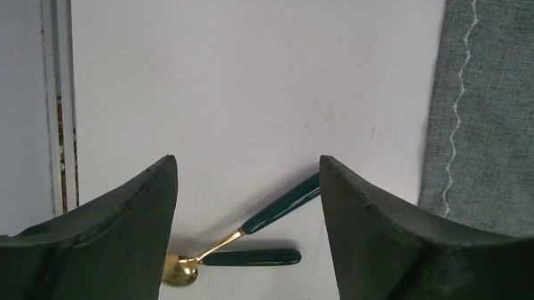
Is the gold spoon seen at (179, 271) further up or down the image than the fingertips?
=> Down.
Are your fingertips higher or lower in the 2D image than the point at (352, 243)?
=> Higher.
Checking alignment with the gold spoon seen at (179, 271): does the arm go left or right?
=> Left.
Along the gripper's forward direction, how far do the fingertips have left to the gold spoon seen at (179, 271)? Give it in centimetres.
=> Roughly 1.4 cm.
